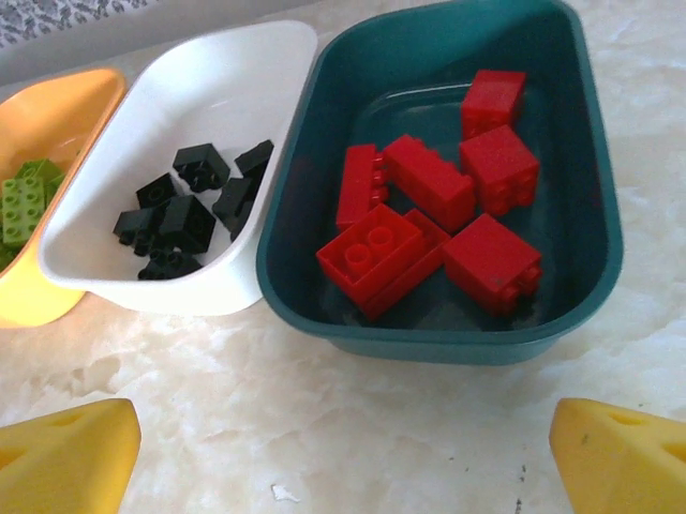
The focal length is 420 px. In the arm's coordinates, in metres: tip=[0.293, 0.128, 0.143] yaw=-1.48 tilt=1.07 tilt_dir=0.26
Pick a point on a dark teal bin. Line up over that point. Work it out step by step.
Dark teal bin: pixel (393, 75)
Going straight down, the gripper lands at: (426, 484)
Offset right in the image: about 0.012 m, after correcting for the viewing angle (in raw pixels, the point is left of the landing spot)
Offset up in the image: about 0.277 m
Image right, in the arm's axes = (cos(yaw), sin(yaw)) = (cos(-1.48), sin(-1.48)) = (0.091, -0.996)
Image up, in the arm's axes = (-sin(yaw), cos(yaw)) = (0.996, 0.091)
Move = offset right * image right + offset up * image up = 0.012 * (0.091, -0.996) + 0.277 * (0.996, 0.091) = (0.277, 0.013) m
New position = tip + move = (0.293, 0.128) + (0.277, 0.013) = (0.570, 0.141) m
Length of the move = sqrt(0.277^2 + 0.013^2) = 0.277 m
Lined up before moving (within 0.02 m)? 0.277 >= 0.02, so no
